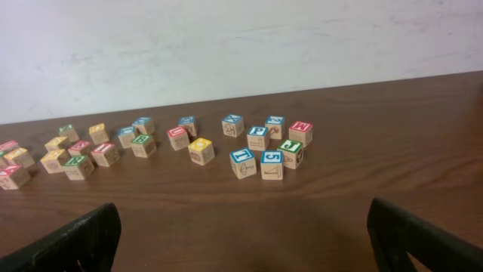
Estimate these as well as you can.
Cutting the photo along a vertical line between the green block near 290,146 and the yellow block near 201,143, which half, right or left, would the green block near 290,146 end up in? Right
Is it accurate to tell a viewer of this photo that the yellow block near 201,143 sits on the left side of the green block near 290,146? Yes
